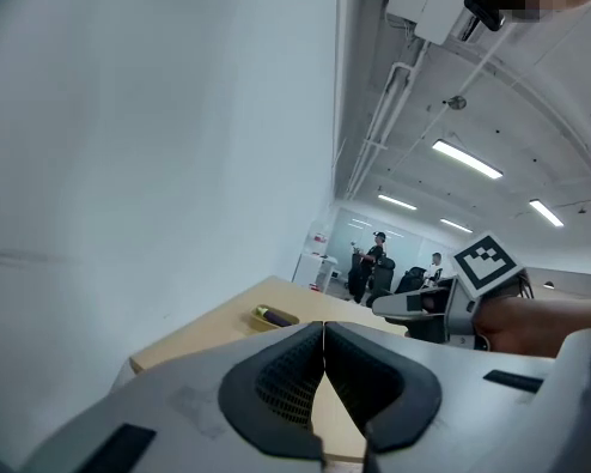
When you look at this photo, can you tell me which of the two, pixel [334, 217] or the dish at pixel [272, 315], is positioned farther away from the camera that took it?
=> pixel [334, 217]
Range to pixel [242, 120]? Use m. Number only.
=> 0.410
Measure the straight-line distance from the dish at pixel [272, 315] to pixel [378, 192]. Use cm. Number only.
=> 465.3
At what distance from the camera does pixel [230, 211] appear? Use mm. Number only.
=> 525
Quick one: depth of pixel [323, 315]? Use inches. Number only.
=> 32.4
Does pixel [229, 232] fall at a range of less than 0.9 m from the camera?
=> yes
